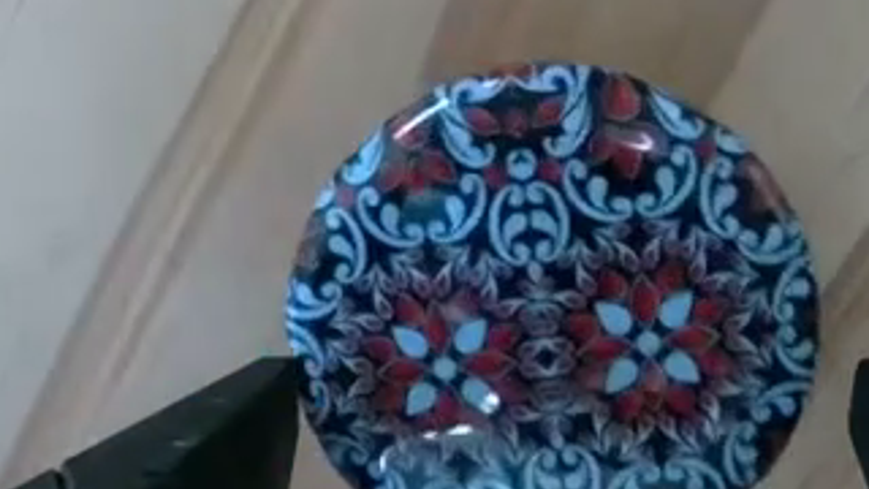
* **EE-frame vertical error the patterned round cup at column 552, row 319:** 1.3 centimetres up
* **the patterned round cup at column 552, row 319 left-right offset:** 0.3 centimetres to the left
